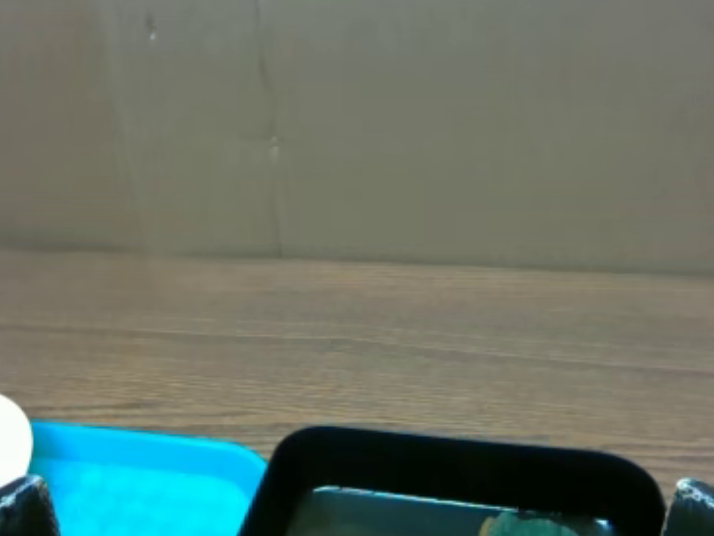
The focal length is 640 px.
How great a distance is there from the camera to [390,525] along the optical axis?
1.058 ft

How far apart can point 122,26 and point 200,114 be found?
10.2 centimetres

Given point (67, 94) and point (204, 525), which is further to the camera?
point (67, 94)

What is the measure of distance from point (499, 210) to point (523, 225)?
28 millimetres

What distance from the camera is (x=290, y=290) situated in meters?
0.59

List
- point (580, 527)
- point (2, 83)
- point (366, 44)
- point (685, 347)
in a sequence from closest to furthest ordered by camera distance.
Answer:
point (580, 527), point (685, 347), point (366, 44), point (2, 83)

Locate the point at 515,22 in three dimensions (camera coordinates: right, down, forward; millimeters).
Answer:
(132, -204, 530)

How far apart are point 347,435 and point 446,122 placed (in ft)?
1.10

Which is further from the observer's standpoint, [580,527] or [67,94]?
[67,94]

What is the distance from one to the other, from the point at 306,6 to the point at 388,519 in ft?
1.39

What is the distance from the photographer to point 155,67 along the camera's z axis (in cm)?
59.0

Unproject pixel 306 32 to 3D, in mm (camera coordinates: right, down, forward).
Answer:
(-45, -206, 559)

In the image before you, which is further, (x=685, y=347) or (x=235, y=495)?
(x=685, y=347)

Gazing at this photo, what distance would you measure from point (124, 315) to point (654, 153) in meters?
0.49

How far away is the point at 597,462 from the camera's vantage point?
1.017ft

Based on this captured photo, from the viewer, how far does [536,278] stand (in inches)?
23.68

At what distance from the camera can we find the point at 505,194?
1.953ft

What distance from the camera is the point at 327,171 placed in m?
0.61

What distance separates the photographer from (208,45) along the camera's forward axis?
1.884 feet

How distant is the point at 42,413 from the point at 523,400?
325 millimetres

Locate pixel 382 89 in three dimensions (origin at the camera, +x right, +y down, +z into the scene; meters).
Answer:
(0.023, -0.160, 0.571)

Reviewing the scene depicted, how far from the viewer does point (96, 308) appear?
56.6cm

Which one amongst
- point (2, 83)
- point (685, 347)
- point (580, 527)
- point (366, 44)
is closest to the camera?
point (580, 527)
